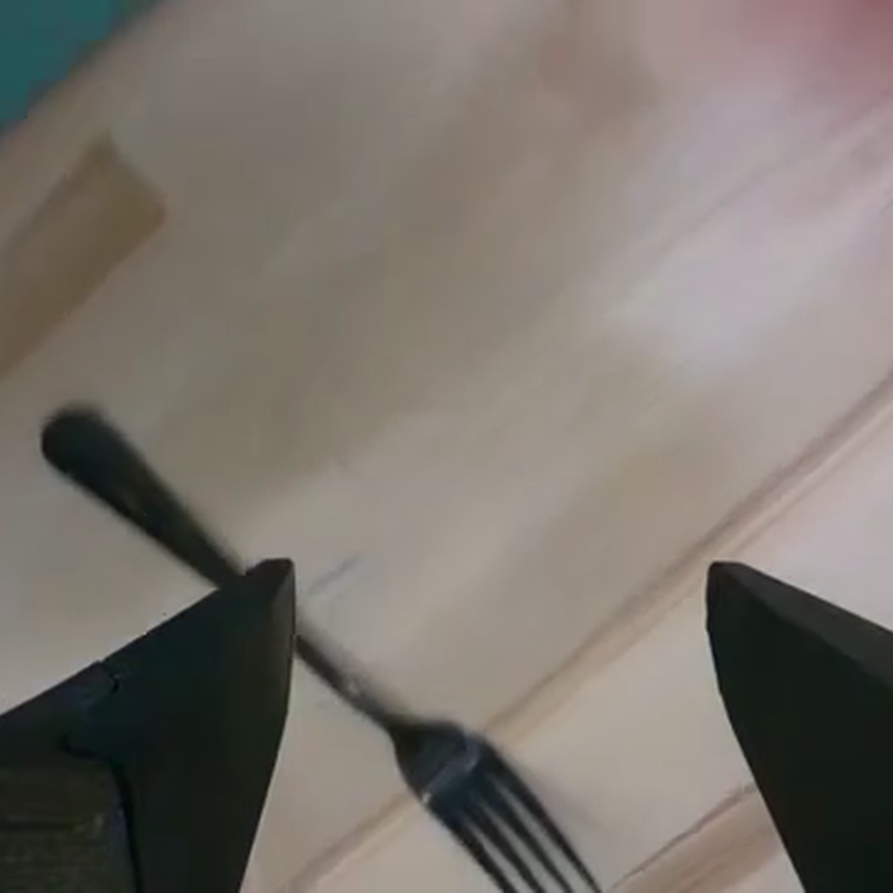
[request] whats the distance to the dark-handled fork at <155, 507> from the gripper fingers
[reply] About 11.5 centimeters
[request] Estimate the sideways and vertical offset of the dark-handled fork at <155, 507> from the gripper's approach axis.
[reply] Left: 7.8 centimeters, down: 2.3 centimeters
